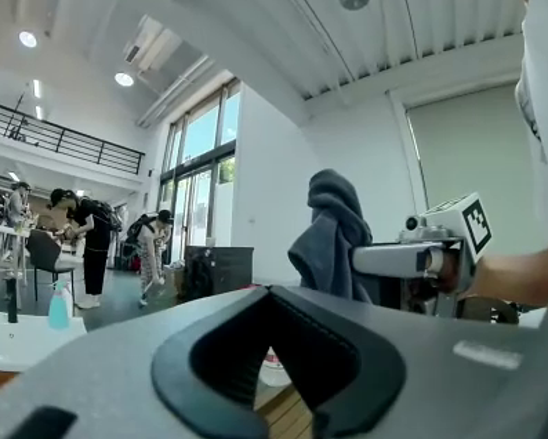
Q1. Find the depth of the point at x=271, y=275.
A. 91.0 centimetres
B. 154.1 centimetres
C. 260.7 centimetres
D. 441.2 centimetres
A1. C

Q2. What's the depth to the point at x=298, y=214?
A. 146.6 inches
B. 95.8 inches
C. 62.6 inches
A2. B

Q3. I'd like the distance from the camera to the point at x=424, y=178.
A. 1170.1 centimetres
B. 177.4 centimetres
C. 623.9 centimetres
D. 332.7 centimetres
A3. B

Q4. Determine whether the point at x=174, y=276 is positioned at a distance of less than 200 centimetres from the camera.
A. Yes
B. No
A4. B

